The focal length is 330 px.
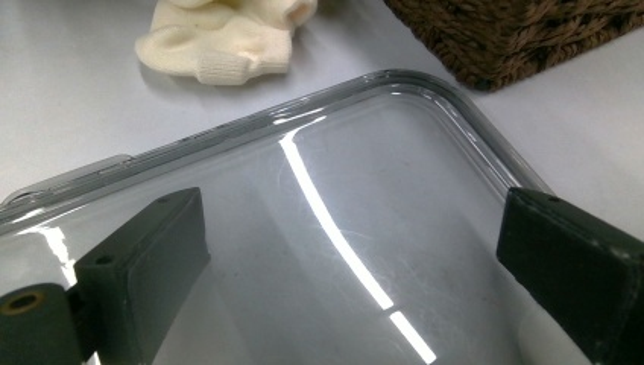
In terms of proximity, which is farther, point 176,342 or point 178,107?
point 178,107

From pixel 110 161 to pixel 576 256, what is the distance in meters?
0.14

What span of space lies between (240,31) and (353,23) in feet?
0.18

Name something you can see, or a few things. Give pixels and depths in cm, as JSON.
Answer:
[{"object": "sock", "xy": [219, 38], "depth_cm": 14.0}]

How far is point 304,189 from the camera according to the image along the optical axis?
116 millimetres

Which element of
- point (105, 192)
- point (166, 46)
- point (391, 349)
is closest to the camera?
point (391, 349)

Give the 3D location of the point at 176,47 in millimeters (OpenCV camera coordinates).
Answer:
(-61, -57, 139)

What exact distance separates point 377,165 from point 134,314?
0.09 m

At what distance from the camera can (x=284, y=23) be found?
0.14 m

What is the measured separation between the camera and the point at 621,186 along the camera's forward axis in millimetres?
116

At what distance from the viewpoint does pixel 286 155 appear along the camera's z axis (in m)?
0.12

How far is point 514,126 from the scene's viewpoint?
128 millimetres

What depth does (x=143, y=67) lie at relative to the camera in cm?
14.8

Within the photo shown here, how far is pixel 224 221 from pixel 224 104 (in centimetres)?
5.2

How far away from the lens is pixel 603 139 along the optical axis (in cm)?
12.5

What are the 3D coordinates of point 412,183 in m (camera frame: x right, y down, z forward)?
(0.032, 0.001, 0.117)

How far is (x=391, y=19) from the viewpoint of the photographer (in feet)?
0.52
